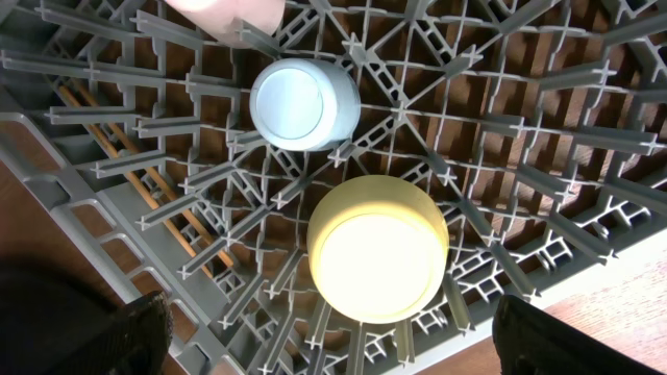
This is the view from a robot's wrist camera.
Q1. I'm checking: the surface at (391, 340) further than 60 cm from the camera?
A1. nope

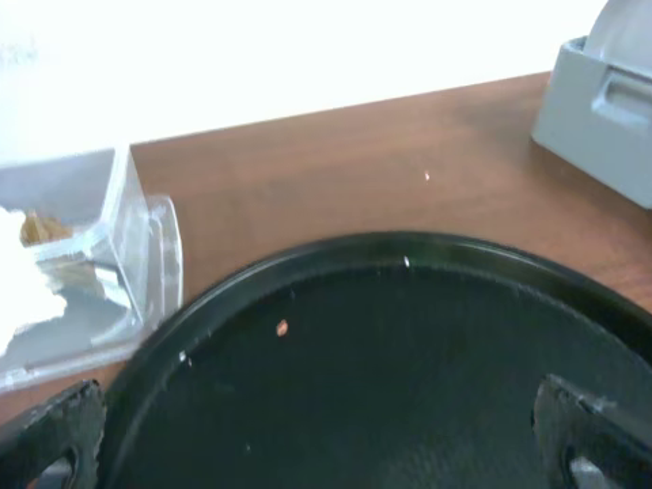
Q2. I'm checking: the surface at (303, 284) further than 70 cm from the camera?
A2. nope

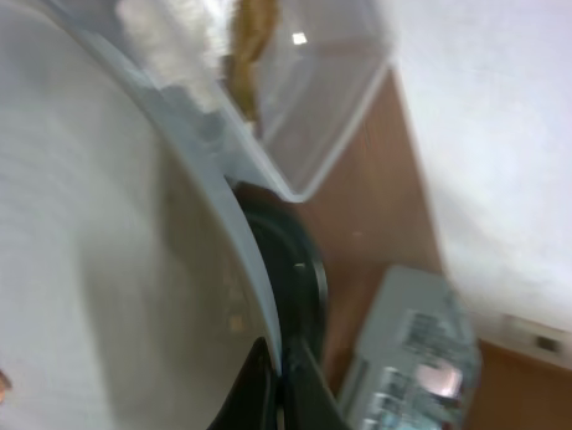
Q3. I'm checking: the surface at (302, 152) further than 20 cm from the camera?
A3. yep

